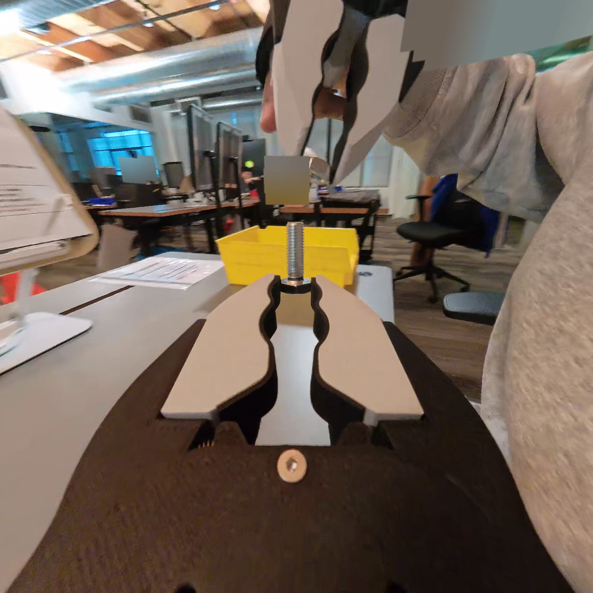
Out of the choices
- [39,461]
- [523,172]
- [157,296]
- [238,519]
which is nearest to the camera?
[238,519]

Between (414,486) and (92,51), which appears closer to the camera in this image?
(414,486)

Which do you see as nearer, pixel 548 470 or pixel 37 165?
pixel 548 470

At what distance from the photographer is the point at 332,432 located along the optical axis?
23.0 cm

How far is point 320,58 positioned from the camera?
4.93 inches

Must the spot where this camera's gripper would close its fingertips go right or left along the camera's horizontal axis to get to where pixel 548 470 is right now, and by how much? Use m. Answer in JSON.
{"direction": "right", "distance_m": 0.152}

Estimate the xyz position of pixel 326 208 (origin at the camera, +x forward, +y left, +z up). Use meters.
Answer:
(1.767, -0.212, 0.626)

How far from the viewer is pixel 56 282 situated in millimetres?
2716

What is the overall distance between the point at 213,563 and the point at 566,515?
19.8 cm

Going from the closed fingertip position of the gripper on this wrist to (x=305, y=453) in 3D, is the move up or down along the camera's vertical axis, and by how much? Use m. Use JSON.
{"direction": "down", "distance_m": 0.042}

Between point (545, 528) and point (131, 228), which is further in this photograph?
point (131, 228)

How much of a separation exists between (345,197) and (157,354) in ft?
5.384

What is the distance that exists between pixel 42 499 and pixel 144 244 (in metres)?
2.651

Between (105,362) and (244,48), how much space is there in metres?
5.309

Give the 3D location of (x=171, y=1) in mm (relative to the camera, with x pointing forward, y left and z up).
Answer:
(3524, 1774, 4175)

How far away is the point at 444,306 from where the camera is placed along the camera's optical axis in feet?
1.294

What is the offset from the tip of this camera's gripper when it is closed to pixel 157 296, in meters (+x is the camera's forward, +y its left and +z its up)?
(0.390, 0.298, -0.008)

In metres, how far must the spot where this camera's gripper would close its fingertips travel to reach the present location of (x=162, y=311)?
0.409

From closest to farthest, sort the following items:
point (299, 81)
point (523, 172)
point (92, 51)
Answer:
point (299, 81), point (523, 172), point (92, 51)

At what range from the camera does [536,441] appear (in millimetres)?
160

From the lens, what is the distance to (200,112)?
1040 mm

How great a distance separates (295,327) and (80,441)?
277 millimetres

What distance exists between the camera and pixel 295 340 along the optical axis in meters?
0.372

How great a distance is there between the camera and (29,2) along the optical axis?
8.169ft

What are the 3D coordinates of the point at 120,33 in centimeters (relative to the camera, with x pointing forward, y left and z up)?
(403.9, 285.5, 426.9)

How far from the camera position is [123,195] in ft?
9.945

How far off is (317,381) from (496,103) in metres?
0.344
